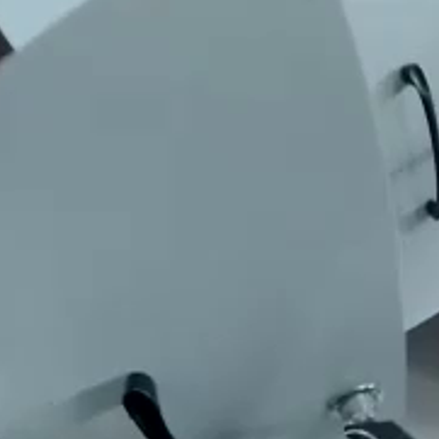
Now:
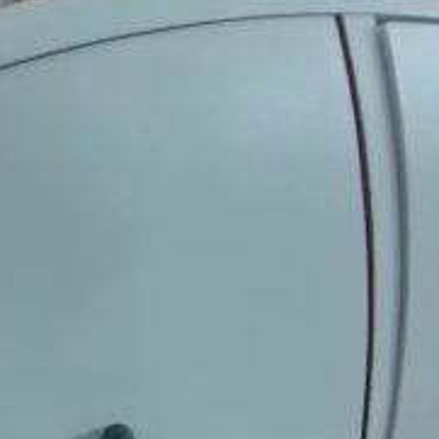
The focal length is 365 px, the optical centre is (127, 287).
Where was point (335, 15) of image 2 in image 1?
out of view
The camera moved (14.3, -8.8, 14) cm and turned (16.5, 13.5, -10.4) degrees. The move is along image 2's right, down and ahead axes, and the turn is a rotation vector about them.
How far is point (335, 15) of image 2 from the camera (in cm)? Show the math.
Match in image 1: out of view, so can't triangulate
Depth ≈ 7.7 cm
